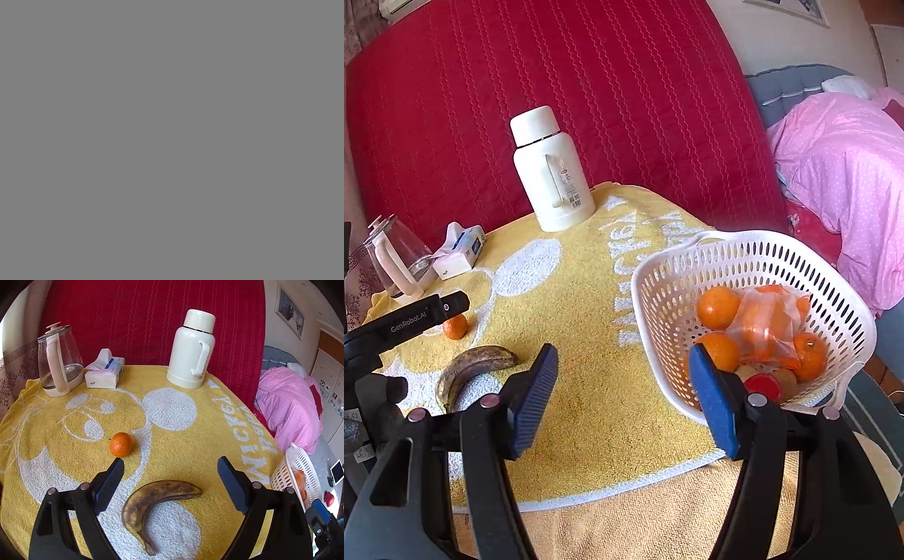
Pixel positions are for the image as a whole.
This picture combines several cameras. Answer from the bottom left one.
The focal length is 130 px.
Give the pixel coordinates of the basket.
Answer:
(296, 477)

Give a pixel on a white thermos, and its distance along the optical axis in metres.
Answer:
(191, 348), 0.313 metres

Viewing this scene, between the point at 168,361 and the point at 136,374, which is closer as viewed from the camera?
the point at 136,374

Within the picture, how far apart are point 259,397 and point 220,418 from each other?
1085mm

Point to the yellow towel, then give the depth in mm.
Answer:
(193,443), 246 mm

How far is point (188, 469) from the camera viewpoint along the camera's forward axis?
206 mm

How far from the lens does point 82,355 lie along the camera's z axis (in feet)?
1.86

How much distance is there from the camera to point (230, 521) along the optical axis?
0.473 ft

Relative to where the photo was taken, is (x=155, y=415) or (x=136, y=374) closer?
(x=155, y=415)

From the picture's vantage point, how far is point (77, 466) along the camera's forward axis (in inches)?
6.52

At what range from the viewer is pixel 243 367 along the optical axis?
0.86m

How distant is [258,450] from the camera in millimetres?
259

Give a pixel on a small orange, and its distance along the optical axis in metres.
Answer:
(120, 444), 0.182 metres

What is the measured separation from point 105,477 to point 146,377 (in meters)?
0.37

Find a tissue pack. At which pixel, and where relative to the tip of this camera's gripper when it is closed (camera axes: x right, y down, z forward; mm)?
(105,372), offset (-167, -163, 165)

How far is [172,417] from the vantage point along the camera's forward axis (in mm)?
289

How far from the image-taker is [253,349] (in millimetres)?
803

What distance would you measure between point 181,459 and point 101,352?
1.280 ft

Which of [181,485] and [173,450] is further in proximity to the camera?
[173,450]

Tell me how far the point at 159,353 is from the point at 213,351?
1.203 ft

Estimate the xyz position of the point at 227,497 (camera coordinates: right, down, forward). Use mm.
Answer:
(92, 122, 175)

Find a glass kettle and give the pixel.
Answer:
(57, 359)

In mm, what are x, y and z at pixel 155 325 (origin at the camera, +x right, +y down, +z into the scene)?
(-85, -550, 600)
